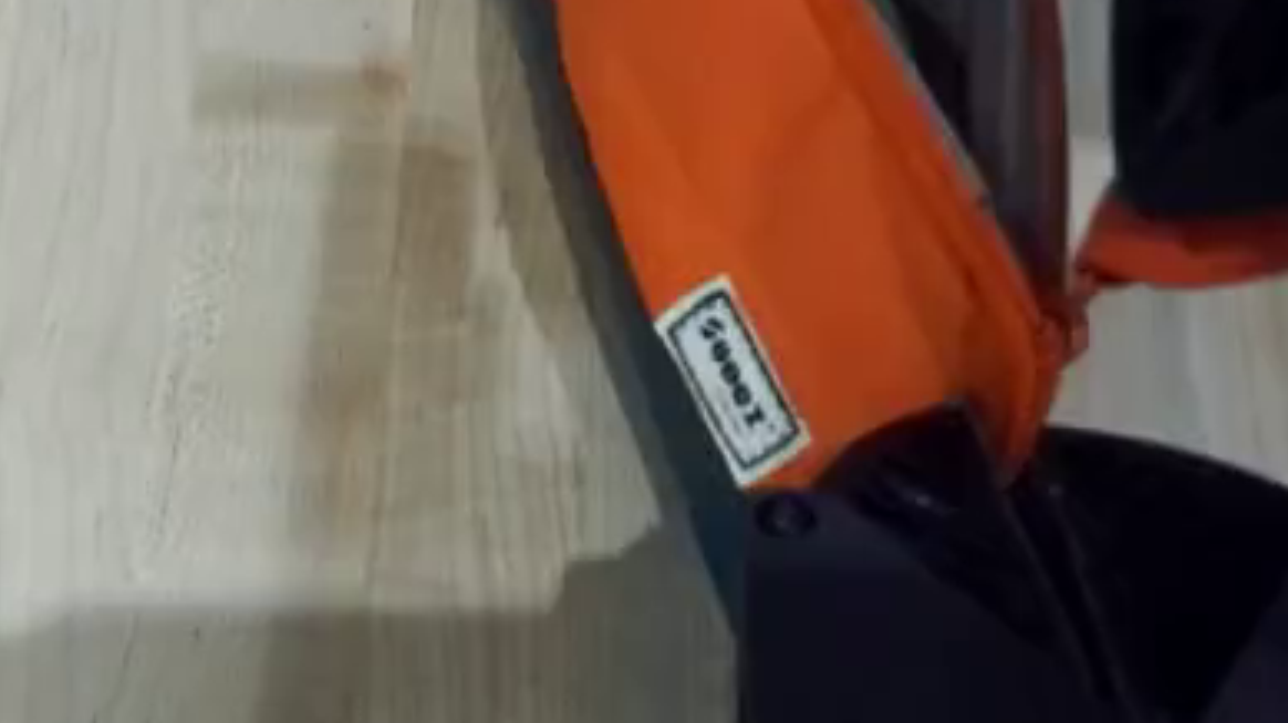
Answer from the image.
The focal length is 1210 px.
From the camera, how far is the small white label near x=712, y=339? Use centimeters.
The range from the camera to the small white label near x=712, y=339 is 21.2 centimeters.
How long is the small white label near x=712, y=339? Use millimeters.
The maximum extent of the small white label near x=712, y=339 is roughly 34 millimeters.
